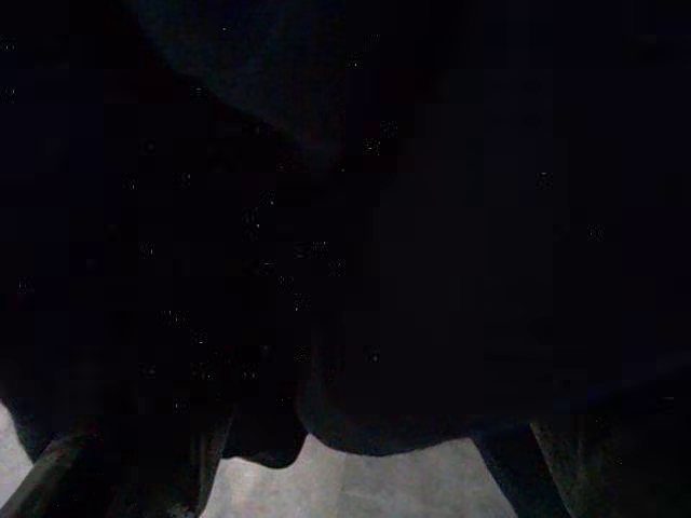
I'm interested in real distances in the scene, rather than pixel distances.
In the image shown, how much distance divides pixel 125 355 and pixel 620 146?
0.075m

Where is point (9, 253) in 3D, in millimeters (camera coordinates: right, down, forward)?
(-48, 0, 62)

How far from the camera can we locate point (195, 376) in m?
0.075

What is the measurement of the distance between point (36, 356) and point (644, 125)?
0.282 feet

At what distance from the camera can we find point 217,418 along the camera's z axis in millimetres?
77

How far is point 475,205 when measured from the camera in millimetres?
62

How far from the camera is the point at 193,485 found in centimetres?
7.0

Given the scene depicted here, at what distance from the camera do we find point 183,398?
71mm

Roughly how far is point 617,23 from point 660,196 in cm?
2.0

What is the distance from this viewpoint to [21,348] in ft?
0.211

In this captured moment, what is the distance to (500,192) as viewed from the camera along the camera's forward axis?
0.060m

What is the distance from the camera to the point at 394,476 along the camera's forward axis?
61.9 centimetres

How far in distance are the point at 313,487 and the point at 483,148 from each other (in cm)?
65.1

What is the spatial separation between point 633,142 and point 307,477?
664 mm

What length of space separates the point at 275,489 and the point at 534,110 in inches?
26.24

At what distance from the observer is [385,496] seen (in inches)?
23.78

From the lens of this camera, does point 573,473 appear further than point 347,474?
No

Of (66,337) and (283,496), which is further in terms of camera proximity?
(283,496)

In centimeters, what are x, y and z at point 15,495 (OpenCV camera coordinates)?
(-4.2, 3.0, 5.5)

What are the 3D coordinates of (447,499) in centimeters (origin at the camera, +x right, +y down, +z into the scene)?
(13.4, 33.6, 60.3)

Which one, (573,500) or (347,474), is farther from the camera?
(347,474)
